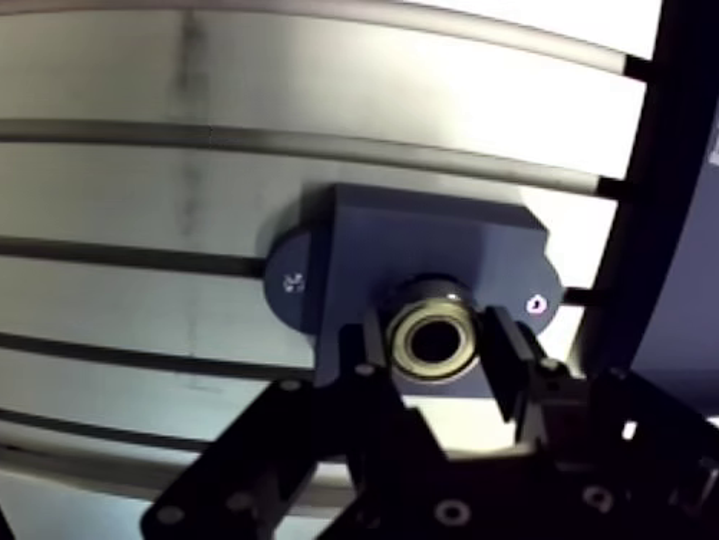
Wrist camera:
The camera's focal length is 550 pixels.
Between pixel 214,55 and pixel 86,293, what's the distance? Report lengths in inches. I get 4.4 in.
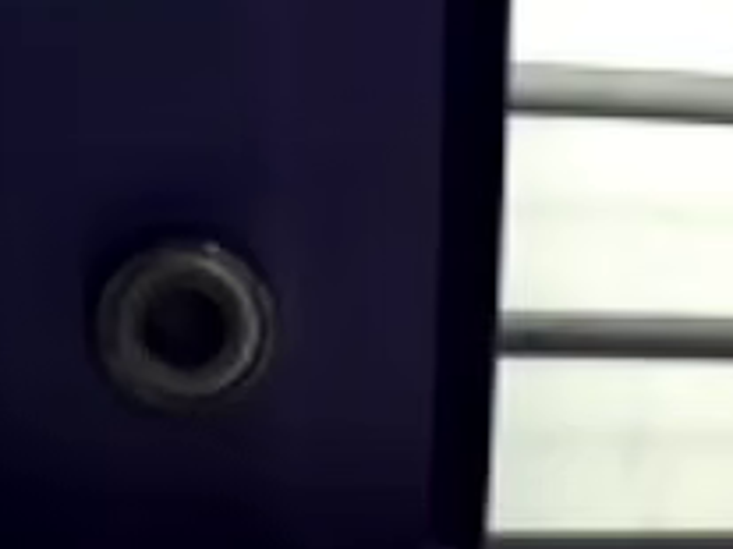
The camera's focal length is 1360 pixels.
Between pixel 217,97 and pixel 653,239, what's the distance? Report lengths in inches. I get 3.5 in.
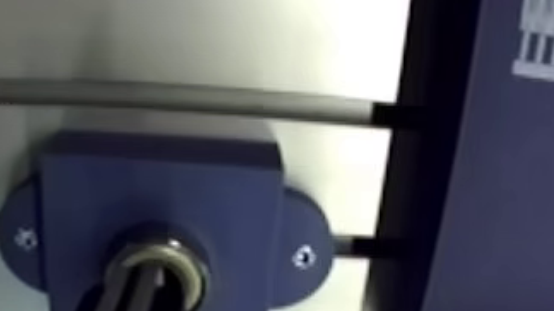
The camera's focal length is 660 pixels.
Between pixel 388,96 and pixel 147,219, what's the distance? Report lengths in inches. I get 3.4 in.
